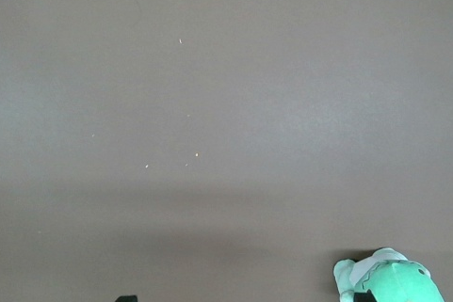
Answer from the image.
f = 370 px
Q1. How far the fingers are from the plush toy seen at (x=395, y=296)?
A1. 29.6 centimeters

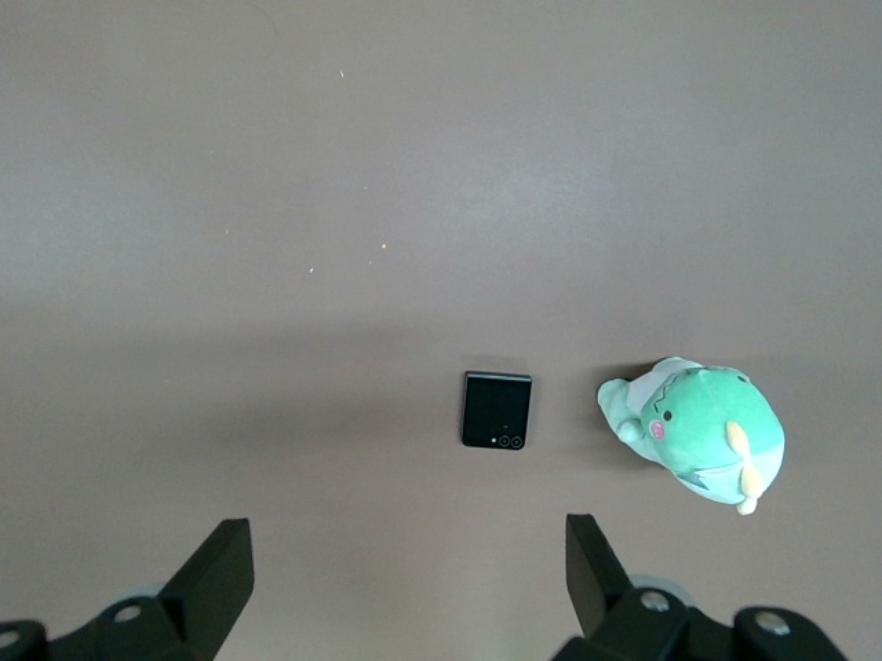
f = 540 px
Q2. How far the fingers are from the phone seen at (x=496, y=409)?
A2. 42.7 centimeters

